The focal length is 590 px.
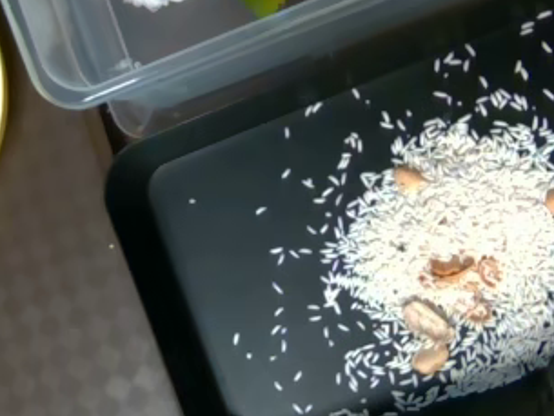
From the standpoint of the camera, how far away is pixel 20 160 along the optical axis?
325mm

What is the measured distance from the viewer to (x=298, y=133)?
0.311 meters

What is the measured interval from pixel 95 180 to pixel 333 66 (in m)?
0.142

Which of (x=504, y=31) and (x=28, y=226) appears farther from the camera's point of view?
(x=28, y=226)

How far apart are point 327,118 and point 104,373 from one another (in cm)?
18.4

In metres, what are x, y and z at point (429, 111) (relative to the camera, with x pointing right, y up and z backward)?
(0.077, 0.049, -0.305)

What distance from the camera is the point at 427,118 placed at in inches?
12.00

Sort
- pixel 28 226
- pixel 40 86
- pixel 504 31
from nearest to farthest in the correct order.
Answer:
pixel 40 86
pixel 504 31
pixel 28 226

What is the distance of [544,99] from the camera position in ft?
0.984

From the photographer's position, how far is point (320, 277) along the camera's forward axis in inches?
12.26

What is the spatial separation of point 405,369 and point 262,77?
0.546 ft

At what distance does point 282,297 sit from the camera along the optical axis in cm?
31.4

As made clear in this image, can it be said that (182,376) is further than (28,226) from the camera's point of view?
No

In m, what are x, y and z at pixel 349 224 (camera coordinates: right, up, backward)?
(0.037, -0.008, -0.309)

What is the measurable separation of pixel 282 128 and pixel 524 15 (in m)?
0.132

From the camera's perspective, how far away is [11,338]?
327 mm

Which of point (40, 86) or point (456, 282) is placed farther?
point (456, 282)

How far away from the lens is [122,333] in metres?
0.321

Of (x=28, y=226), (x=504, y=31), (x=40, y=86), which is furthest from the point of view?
(x=28, y=226)

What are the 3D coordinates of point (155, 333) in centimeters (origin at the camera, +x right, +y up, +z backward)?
(-6.1, -6.2, -29.4)

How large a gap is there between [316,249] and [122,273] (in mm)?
107

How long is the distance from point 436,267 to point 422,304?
20 mm

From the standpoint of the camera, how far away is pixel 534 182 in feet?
0.987
